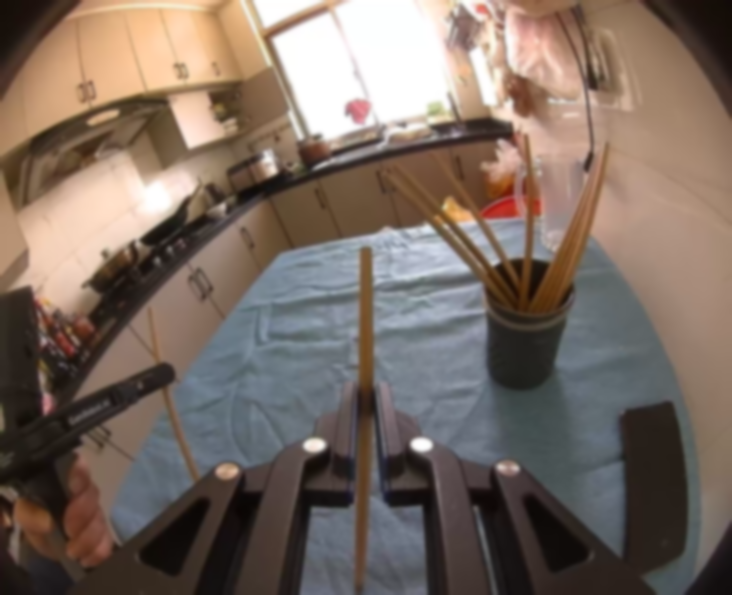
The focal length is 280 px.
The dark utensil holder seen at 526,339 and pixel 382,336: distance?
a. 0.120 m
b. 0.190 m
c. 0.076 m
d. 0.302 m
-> b
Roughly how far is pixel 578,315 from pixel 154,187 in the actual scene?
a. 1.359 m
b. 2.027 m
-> b
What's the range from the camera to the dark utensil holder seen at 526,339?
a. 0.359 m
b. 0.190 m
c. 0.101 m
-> b
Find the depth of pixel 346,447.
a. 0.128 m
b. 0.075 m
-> b
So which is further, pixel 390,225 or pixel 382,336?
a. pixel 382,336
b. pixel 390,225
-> b
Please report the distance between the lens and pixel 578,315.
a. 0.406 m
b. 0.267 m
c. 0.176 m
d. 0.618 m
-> b
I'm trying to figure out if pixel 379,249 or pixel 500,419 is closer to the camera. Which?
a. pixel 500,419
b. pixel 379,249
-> a
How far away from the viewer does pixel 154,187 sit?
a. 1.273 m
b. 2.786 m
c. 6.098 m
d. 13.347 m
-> a
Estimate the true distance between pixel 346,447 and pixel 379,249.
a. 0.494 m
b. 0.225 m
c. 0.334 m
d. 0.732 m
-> a
